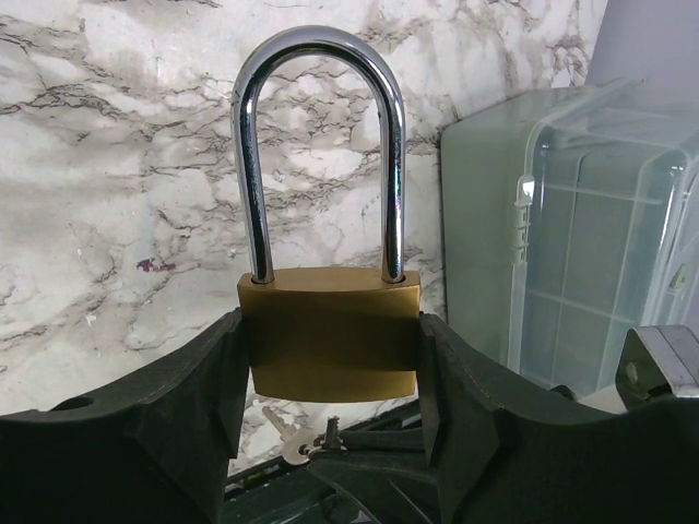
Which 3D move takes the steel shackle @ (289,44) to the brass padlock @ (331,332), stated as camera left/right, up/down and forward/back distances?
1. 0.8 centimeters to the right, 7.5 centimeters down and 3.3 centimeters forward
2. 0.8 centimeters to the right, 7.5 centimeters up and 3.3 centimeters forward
1. 0.8 centimeters to the right, 7.5 centimeters down and 3.3 centimeters forward

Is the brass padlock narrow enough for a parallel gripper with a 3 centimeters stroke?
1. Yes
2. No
2. No

